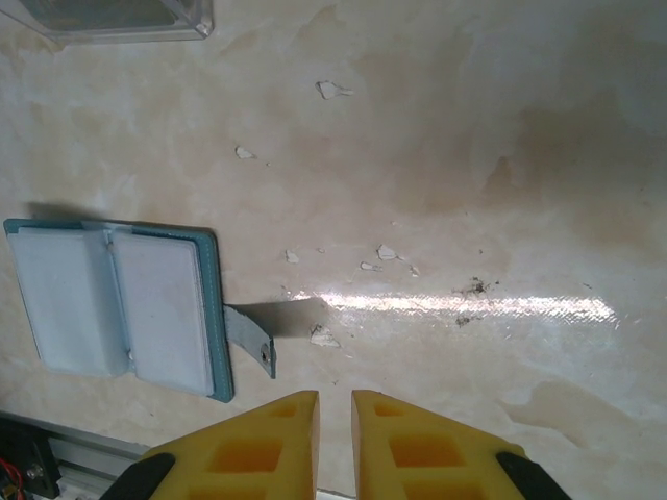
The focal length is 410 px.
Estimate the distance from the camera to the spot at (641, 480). It's 6.5 in away.
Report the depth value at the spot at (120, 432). Close to 12.2 in.
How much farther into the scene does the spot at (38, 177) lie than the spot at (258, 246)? Approximately 2.1 in.
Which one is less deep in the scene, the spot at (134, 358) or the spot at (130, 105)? The spot at (130, 105), by the look of it.
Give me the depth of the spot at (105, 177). 9.3 in, roughly.
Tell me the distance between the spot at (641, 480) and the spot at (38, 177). The distance is about 14.1 in.
